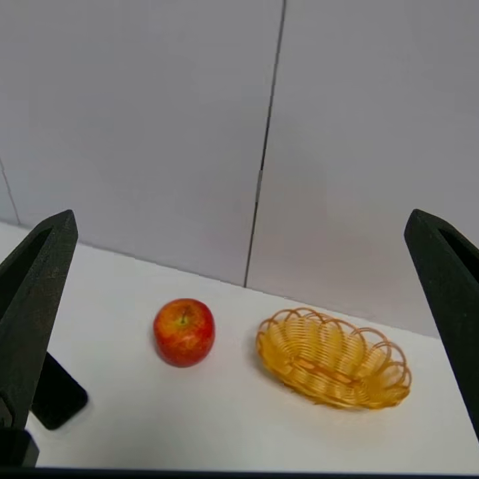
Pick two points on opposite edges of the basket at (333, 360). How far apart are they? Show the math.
True span ≈ 18.1 cm
Opposite edges: (256, 338), (409, 385)
Span in the image = √((409 − 256)² + (385 − 338)²) = 160 px
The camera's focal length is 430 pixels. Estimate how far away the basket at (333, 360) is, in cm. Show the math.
Depth = focal length × true span ÷ span in the image = 430 × 18.1 ÷ 160 = 48.6 cm
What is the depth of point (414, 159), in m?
0.453
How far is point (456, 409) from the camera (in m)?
0.519
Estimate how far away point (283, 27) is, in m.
0.413
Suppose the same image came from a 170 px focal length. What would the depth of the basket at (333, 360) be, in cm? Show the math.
Depth = focal length × true span ÷ span in the image = 170 × 18.1 ÷ 160 = 19.2 cm
